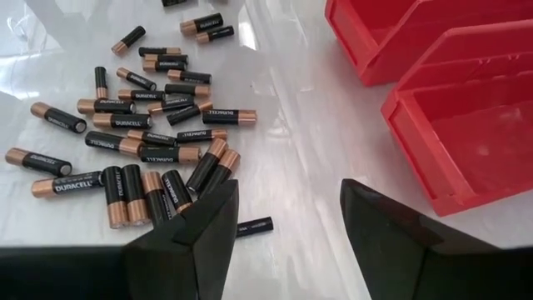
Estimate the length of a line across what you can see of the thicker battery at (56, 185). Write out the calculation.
Actual size ~ 5.0 cm
Edge pixels: (31, 190), (99, 179)
Size in the image = sqrt((99 - 31)**2 + (190 - 179)**2) = 69 px
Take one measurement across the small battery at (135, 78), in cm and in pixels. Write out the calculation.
Actual size ~ 4.6 cm
Edge pixels: (116, 70), (156, 88)
Size in the image = sqrt((156 - 116)**2 + (88 - 70)**2) = 44 px
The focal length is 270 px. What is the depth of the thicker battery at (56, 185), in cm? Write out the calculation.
Distance = focal length * actual size / size in the image = 270 * 5.0 / 69 = 19.6 cm
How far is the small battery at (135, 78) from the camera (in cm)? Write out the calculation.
Distance = focal length * actual size / size in the image = 270 * 4.6 / 44 = 28.2 cm
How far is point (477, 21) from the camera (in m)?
0.217
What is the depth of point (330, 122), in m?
0.255
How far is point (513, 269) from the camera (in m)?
0.041
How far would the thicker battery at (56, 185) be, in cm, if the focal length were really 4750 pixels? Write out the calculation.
Distance = focal length * actual size / size in the image = 4750 * 5.0 / 69 = 344.2 cm
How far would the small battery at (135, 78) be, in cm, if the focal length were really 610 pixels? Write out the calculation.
Distance = focal length * actual size / size in the image = 610 * 4.6 / 44 = 63.8 cm
